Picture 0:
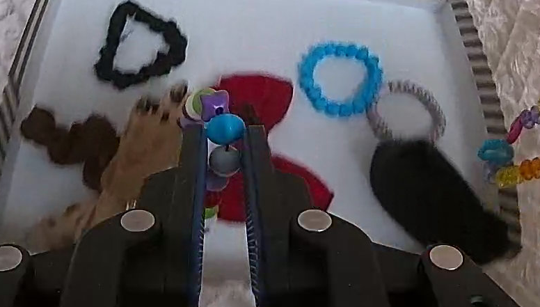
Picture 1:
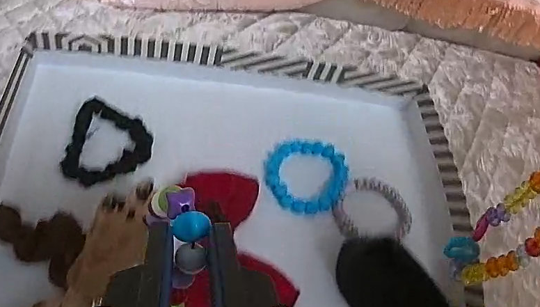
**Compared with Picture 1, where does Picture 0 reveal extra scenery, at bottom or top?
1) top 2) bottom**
2

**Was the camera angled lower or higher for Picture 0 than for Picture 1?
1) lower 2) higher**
1

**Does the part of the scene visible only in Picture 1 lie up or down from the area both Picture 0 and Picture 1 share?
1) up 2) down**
1

